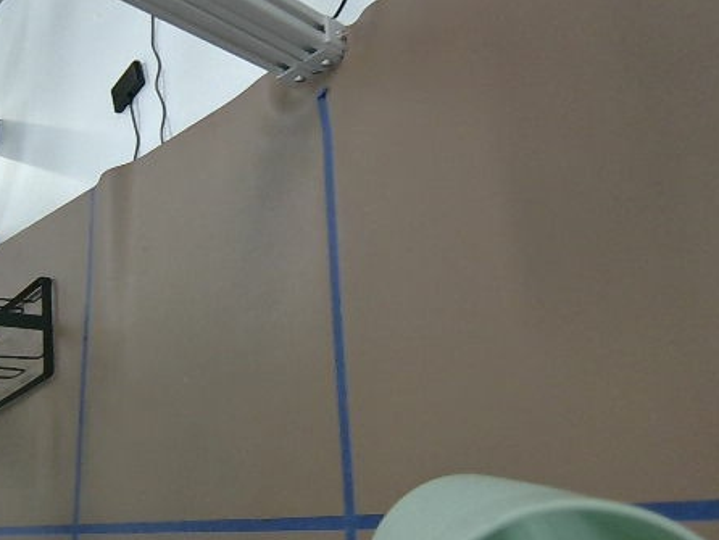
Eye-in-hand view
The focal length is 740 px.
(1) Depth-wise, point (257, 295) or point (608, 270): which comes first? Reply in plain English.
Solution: point (608, 270)
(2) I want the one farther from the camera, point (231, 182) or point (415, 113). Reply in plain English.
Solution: Point (231, 182), it's more distant.
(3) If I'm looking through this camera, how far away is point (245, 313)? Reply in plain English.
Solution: It's roughly 0.669 m from the lens.
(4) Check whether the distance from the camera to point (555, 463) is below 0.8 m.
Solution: yes
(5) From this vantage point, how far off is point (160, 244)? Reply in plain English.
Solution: 0.783 m or so.
